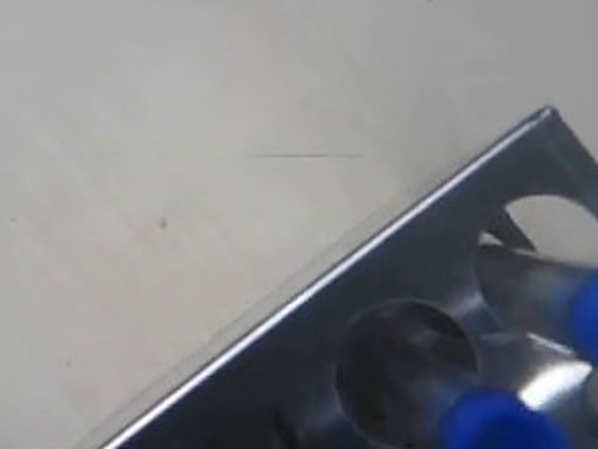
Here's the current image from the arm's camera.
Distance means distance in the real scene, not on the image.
The estimated distance from the point at 364,445 to the point at 225,290 is 8.6 cm.
The point at 486,221 lies at roughly 14.4 cm from the camera.
The Euclidean distance from the point at 486,221 to the point at 225,441 measures 4.8 cm.
Between the point at 225,441 and the point at 5,205, the one that lies farther from the camera is the point at 5,205.
The distance between the lens and the point at 378,284 is 14.0 cm.
